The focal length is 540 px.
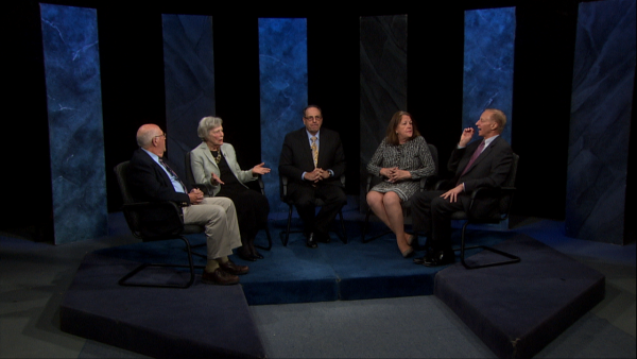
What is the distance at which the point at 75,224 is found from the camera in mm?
5242

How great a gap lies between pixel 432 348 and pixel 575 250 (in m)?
2.43

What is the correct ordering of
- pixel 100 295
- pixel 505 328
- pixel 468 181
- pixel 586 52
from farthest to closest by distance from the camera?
pixel 586 52 → pixel 468 181 → pixel 100 295 → pixel 505 328

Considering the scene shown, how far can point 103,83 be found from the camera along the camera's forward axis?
20.1ft

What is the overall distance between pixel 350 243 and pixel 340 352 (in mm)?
1893

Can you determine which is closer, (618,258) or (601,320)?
(601,320)

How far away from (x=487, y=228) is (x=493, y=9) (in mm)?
2213

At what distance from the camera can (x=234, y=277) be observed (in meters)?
3.65

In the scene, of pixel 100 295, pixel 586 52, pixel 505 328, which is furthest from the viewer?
pixel 586 52

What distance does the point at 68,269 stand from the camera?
4.37m

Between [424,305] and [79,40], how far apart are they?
13.0ft

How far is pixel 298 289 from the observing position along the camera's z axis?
3697 millimetres

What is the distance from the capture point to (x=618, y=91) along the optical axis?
475 cm

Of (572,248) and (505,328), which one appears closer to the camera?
(505,328)

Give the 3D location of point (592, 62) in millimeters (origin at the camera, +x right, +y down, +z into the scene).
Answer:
(2498, -1068, 4906)

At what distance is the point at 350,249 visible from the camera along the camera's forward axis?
458 centimetres

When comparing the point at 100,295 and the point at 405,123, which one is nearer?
the point at 100,295

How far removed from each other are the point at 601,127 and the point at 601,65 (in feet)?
1.84

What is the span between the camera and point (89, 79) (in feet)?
17.0

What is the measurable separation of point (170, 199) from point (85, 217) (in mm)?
2139

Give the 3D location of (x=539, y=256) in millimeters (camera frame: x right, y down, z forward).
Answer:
(1718, 597, 4184)

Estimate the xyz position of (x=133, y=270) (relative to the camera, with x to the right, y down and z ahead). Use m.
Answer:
(-1.34, 0.65, 3.89)

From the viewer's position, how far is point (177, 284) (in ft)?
12.0
